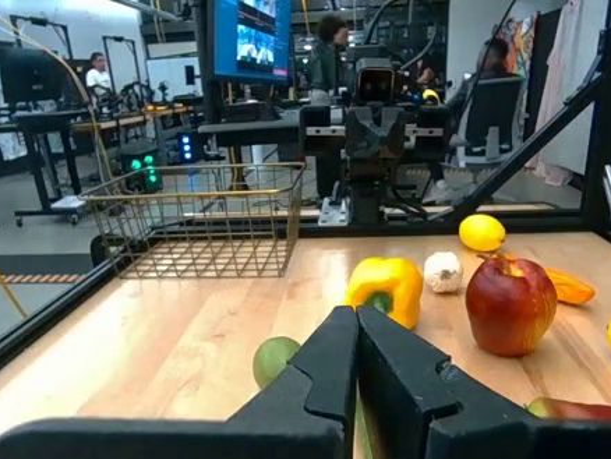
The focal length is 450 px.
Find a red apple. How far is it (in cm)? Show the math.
Location: (511, 292)
Edge pixels: (487, 349), (531, 261)
Apparent size = sqrt((531 - 487)^2 + (349 - 261)^2) = 98 px
Real size ≈ 8.6 cm
Depth = focal length * real size / apparent size = 450 * 8.6 / 98 = 39.5 cm
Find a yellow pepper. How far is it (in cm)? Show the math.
Location: (387, 278)
Edge pixels: (353, 273), (418, 298)
Apparent size = sqrt((418 - 353)^2 + (298 - 273)^2) = 70 px
Real size ≈ 6.7 cm
Depth = focal length * real size / apparent size = 450 * 6.7 / 70 = 43.1 cm
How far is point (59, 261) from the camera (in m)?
3.311
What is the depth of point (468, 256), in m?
0.650
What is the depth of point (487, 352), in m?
0.418
